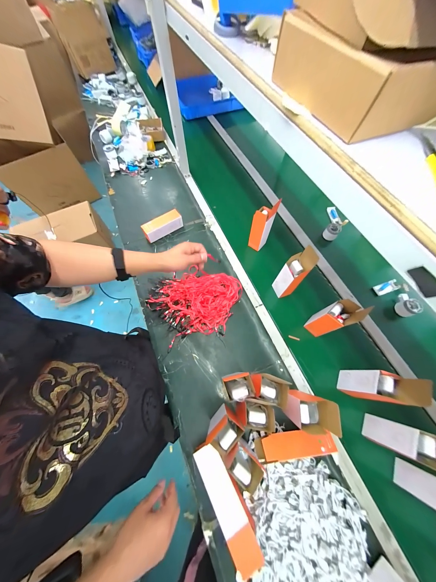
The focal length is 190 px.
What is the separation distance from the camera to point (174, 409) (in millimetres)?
594

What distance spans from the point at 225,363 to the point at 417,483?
561 millimetres

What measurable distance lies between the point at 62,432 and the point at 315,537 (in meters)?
0.634

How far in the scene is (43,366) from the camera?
0.233 meters

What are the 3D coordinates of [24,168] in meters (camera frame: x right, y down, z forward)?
(-1.685, -1.065, 1.626)

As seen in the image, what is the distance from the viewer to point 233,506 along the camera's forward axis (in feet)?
1.525

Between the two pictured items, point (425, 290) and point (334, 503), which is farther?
point (334, 503)

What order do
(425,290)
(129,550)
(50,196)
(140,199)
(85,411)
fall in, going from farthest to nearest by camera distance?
(50,196) > (140,199) > (129,550) > (85,411) > (425,290)

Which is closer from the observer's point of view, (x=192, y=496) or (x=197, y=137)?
(x=192, y=496)

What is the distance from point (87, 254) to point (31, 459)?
34.4 centimetres

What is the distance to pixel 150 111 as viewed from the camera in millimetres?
1307

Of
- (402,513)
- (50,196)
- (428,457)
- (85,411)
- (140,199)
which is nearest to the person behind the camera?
(85,411)

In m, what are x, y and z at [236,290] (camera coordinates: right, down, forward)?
(0.073, -0.003, 0.741)

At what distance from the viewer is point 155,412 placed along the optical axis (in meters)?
0.390

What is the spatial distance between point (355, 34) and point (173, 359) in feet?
2.523

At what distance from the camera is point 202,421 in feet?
1.920

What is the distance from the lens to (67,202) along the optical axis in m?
1.882

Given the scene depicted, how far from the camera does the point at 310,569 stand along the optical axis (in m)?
0.422

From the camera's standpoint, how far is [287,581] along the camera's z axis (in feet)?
1.394

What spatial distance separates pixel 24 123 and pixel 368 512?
8.928 ft

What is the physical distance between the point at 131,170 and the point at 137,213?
13.36 inches

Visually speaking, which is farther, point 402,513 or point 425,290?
point 402,513

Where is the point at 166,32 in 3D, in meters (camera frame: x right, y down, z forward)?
(-0.179, -0.894, 0.645)
